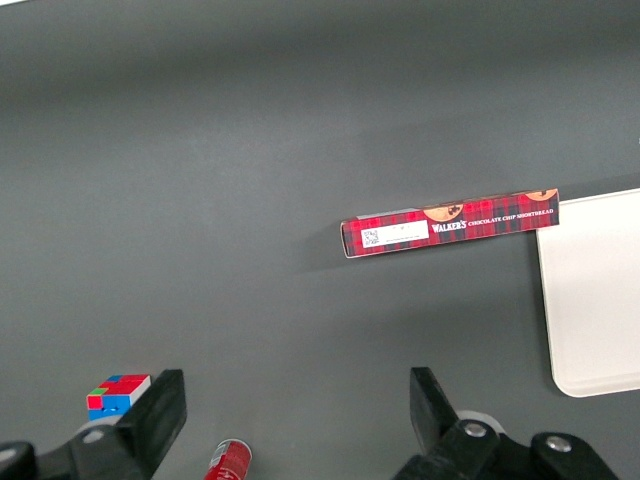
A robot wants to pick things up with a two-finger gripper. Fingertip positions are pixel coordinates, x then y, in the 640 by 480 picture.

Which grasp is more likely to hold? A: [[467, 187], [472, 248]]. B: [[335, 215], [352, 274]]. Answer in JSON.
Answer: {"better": "A", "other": "off_balance"}

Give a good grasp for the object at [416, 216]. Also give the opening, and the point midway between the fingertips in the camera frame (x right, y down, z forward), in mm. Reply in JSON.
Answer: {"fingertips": [[439, 196], [446, 248]], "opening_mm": 61, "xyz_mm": [140, -27, 453]}

